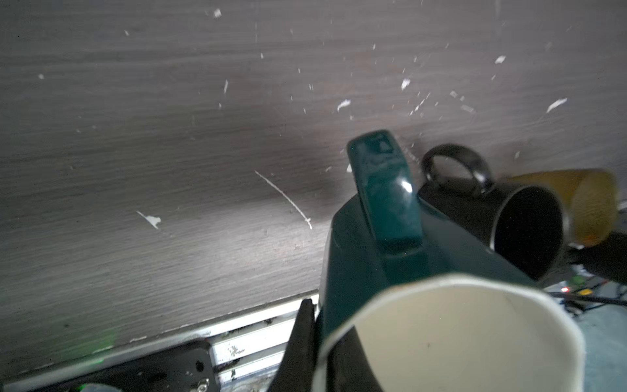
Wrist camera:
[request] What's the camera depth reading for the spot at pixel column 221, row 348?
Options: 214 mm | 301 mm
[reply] 214 mm
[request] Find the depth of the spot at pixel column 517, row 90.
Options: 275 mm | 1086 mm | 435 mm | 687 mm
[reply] 275 mm
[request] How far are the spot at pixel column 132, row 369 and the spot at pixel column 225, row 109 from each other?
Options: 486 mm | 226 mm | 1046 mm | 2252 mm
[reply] 226 mm
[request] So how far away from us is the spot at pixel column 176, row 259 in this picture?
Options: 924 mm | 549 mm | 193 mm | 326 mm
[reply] 193 mm
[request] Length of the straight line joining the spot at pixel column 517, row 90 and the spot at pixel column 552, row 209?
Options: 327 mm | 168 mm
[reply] 168 mm
